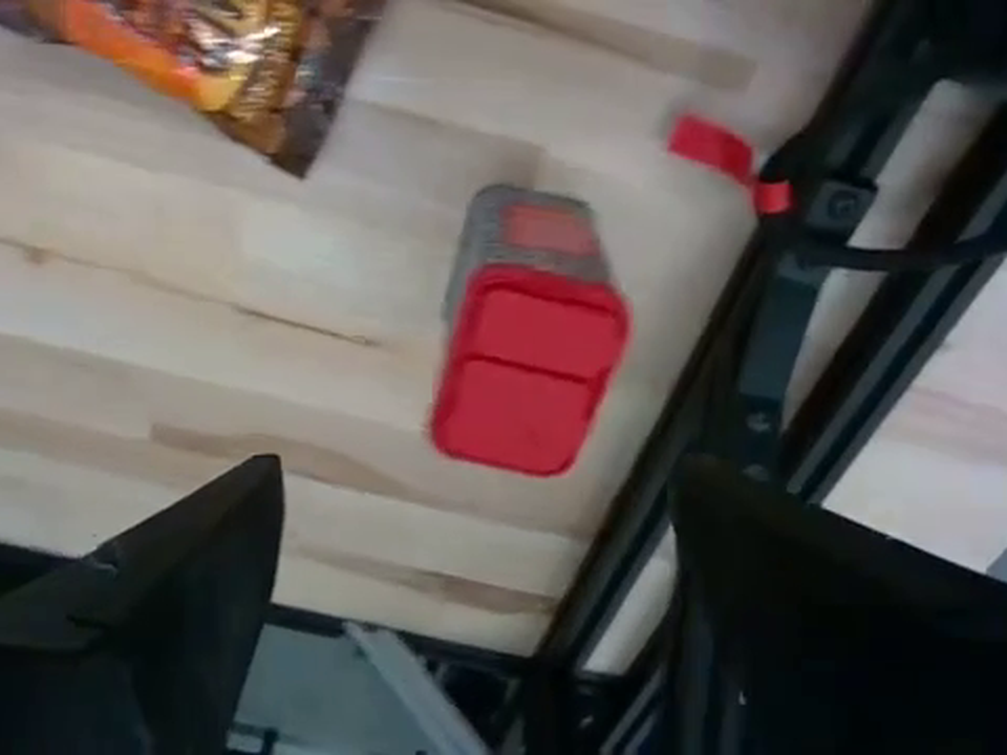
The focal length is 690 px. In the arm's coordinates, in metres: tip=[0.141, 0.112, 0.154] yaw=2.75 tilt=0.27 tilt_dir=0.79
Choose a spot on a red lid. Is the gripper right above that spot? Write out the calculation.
Red lid: at (542, 326)
Where the gripper would land: (505, 243)
Offset right in the image ≈ 0.011 m
Offset up in the image ≈ -0.017 m
Image right, in the arm's axes = (cos(yaw), sin(yaw)) = (cos(2.75), sin(2.75)) = (-0.924, 0.382)
Image up, in the arm's axes = (-sin(yaw), cos(yaw)) = (-0.382, -0.924)
Move = offset right × image right + offset up × image up = 0.011 × (-0.924, 0.382) + (-0.017) × (-0.382, -0.924) = (-0.004, 0.020) m
New position = tip + move = (0.141, 0.112) + (-0.004, 0.020) = (0.137, 0.132) m
Length of the move = √((-0.004)² + 0.020²) = 0.02040 m
Lined up (within 0.02 m)? 0.02040 ≥ 0.02, so no
